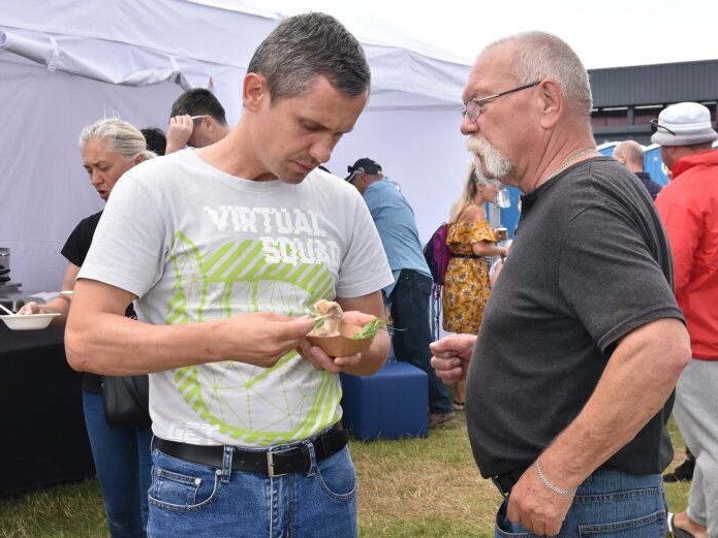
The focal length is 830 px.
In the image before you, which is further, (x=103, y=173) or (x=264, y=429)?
(x=103, y=173)

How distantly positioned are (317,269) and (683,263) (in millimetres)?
2389

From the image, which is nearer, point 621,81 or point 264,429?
point 264,429

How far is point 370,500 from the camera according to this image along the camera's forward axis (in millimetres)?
4451

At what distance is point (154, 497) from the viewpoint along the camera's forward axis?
155 centimetres

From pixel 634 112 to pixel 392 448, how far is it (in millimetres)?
24315

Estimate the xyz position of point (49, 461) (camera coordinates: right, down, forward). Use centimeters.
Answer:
(-160, 99, 429)

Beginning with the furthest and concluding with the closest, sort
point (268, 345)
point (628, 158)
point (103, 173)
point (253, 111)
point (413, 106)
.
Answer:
point (413, 106) > point (628, 158) > point (103, 173) > point (253, 111) > point (268, 345)

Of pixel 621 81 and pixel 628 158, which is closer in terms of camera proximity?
pixel 628 158

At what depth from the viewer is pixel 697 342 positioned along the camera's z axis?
3503 millimetres

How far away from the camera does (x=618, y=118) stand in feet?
91.4

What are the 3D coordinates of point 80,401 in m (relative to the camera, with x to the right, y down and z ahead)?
(-1.47, 0.70, 4.38)

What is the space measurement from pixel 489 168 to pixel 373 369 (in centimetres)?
49

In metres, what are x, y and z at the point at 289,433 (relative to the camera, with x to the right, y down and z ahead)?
(-0.13, 0.31, 1.55)

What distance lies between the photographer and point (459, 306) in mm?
6367

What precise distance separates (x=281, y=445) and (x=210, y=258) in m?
0.37

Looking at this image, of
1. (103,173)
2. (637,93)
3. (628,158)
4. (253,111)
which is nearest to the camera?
(253,111)

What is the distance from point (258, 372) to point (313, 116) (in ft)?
1.58

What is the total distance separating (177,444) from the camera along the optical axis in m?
1.52

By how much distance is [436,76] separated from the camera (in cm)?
679

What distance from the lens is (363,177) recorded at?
6.28 meters

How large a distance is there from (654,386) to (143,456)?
1.68 meters

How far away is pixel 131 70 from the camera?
199 inches
